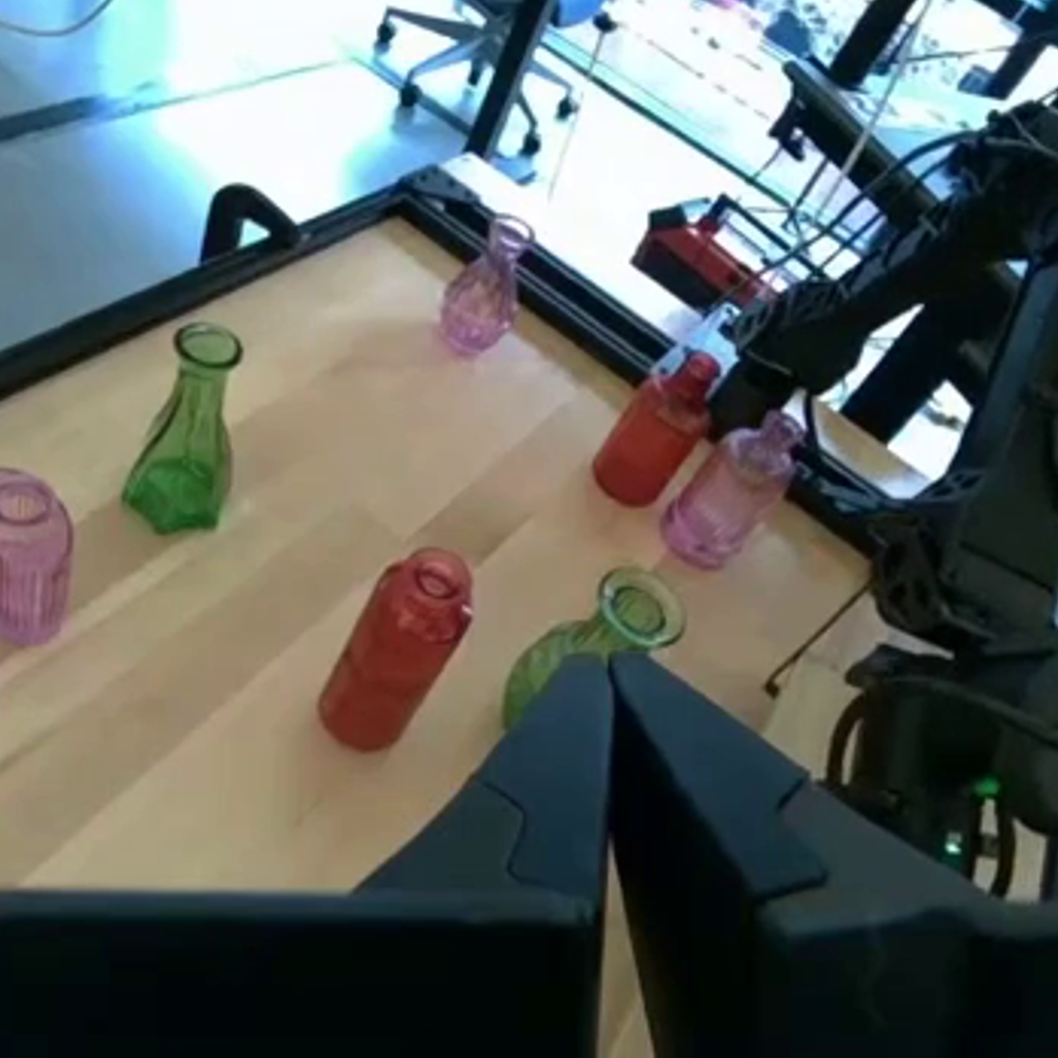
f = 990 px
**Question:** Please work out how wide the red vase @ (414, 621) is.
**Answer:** Approximately 4.7 centimeters

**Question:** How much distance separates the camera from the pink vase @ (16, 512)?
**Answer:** Approximately 47.5 centimeters

